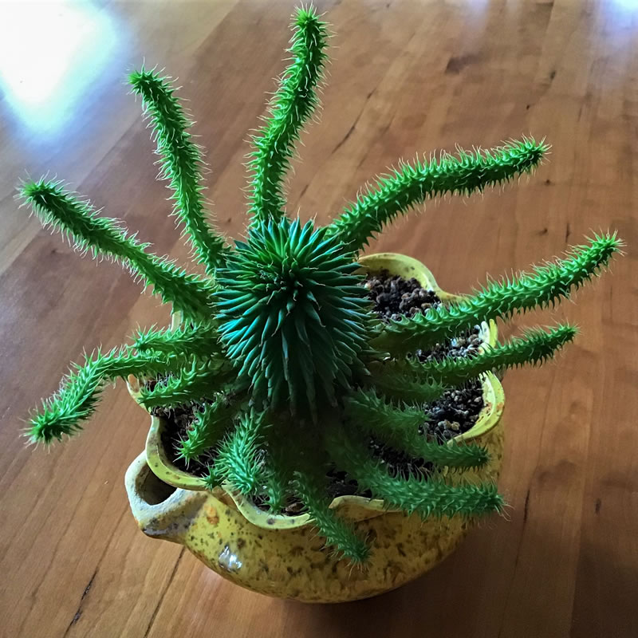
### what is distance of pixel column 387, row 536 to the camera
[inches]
approximately 15.8 in

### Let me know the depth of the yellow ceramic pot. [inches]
approximately 15.6 in

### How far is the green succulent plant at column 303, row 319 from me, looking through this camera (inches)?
approximately 13.8 in

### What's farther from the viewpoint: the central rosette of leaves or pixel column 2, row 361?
pixel column 2, row 361

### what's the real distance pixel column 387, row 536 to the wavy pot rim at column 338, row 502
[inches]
approximately 1.5 in

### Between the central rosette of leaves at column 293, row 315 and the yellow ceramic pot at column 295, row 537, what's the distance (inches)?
approximately 3.8 in

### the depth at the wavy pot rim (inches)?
approximately 14.6 in

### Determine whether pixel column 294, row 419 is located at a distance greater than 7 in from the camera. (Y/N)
Y

